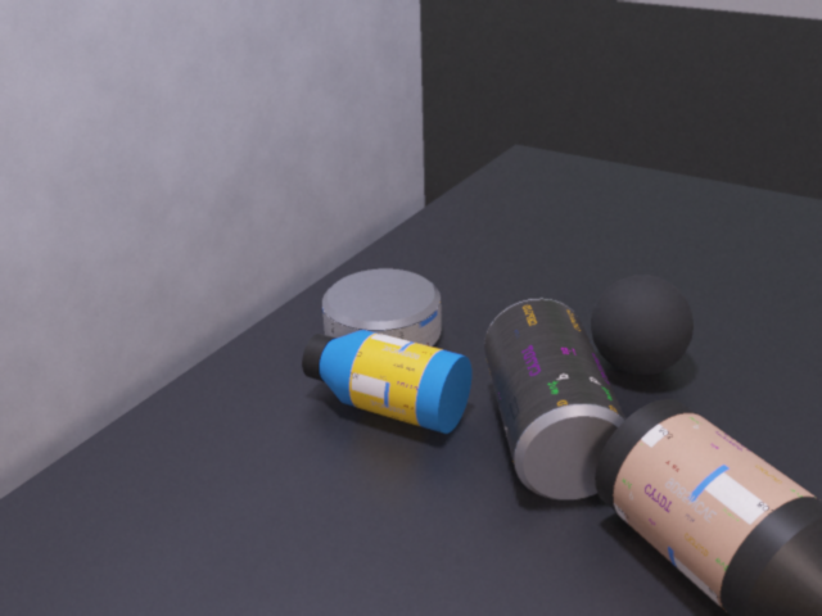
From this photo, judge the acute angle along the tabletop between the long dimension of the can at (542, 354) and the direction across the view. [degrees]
86 deg
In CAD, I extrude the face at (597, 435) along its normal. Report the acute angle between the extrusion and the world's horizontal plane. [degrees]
0 deg
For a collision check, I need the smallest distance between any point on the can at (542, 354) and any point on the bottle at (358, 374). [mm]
11 mm
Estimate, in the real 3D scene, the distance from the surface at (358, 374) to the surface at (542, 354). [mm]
115 mm
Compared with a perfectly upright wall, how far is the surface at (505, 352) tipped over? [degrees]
37 deg
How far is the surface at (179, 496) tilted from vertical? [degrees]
90 deg
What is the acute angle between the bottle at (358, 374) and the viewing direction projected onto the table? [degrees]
61 deg
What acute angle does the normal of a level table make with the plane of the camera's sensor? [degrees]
30 deg
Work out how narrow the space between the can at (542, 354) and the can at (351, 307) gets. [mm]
55 mm
